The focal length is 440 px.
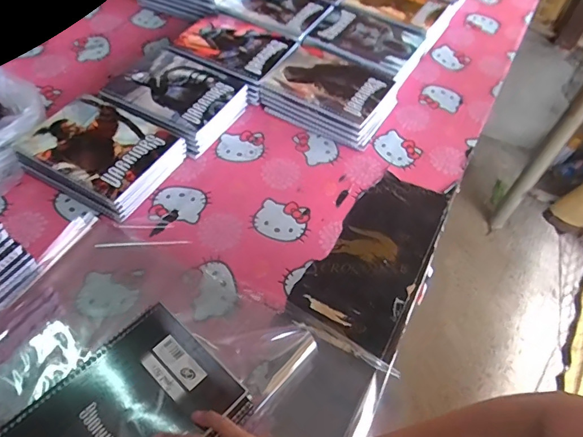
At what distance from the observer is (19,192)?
685mm

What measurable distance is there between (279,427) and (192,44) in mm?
691

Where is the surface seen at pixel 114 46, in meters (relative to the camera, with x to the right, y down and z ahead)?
(-0.374, -0.366, 0.940)

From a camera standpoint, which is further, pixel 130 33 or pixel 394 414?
pixel 394 414

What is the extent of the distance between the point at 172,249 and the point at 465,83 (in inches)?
26.58

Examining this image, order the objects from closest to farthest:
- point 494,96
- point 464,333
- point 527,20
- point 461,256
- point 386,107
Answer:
point 386,107 < point 494,96 < point 527,20 < point 464,333 < point 461,256

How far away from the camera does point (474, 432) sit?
0.390 meters

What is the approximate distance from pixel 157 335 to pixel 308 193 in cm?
33.3

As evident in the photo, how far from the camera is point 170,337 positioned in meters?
0.499

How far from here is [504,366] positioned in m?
1.530

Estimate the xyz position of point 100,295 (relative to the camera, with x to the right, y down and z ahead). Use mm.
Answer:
(-256, 103, 593)

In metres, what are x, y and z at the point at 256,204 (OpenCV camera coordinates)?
(-0.055, -0.023, 0.701)

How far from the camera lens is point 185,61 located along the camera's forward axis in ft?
2.701

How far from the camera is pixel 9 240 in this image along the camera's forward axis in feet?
1.775

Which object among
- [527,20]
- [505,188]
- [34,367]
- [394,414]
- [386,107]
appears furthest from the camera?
[505,188]

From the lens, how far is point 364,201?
0.715 metres

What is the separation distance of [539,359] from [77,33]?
174.7 centimetres

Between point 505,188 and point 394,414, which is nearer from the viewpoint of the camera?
point 394,414

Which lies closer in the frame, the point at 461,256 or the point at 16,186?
the point at 16,186

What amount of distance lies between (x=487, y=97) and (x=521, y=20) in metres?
0.390

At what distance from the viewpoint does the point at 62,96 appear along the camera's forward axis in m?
0.831

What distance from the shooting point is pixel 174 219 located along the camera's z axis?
0.671m

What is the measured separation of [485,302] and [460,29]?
1.060 m
